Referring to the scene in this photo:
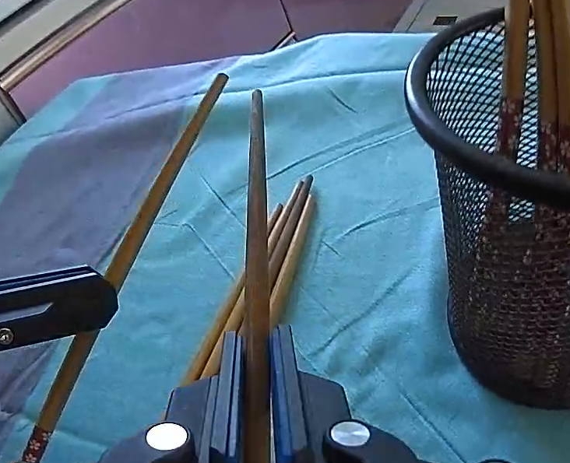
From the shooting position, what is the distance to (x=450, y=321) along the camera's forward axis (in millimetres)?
155

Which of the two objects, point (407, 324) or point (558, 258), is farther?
point (407, 324)

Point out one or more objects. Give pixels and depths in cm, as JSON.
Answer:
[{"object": "plain-looking bamboo chopstick", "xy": [258, 218], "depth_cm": 14.6}]

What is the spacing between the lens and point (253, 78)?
32.0 cm

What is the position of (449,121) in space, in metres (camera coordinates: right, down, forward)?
(0.046, -0.030, 0.125)

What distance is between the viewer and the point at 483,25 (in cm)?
11.9

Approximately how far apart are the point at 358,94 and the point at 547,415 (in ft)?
0.65

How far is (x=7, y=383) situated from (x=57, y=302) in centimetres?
11.4

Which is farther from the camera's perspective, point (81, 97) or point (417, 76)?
point (81, 97)

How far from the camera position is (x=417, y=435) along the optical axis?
0.450 ft

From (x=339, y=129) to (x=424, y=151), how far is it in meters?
0.05

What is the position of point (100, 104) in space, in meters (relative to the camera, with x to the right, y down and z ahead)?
(-0.170, -0.118, 0.410)

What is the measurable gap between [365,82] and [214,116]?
3.92 inches

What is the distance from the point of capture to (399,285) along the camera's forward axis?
0.17 m

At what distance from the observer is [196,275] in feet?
0.70

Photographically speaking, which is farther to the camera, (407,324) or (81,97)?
(81,97)

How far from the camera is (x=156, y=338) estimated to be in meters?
0.19

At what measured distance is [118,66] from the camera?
0.72m
